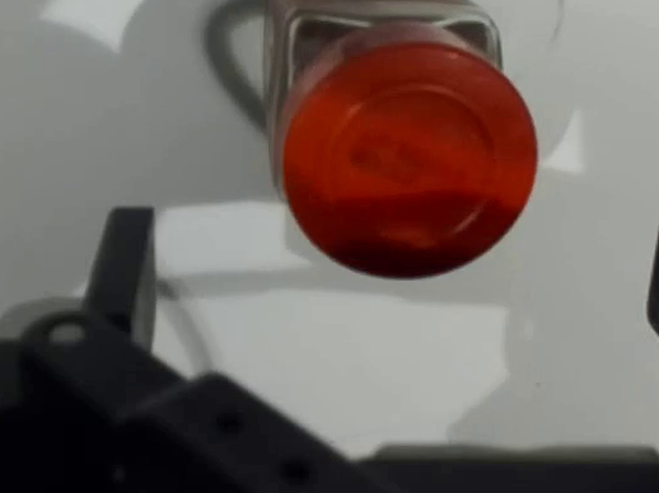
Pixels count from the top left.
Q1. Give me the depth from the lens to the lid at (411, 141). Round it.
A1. Approx. 16 centimeters.

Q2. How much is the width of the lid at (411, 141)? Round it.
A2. Approx. 4 centimeters.

